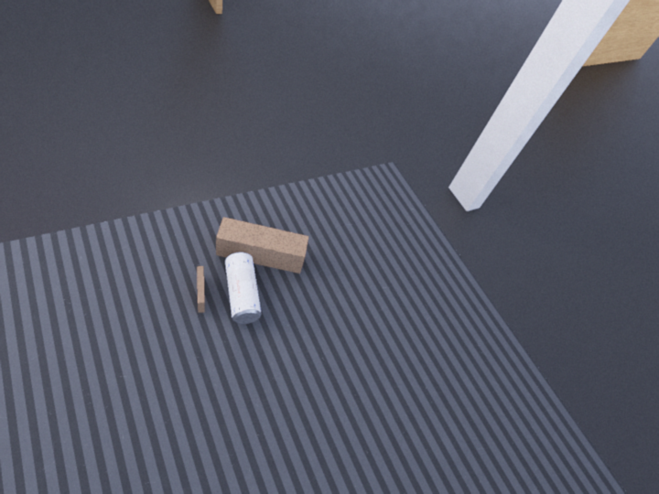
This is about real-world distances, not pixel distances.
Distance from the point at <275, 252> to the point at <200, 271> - 14.7cm
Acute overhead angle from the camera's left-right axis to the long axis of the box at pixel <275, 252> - 7°
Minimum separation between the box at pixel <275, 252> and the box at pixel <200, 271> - 5.6cm
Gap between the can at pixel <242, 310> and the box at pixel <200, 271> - 4.3cm
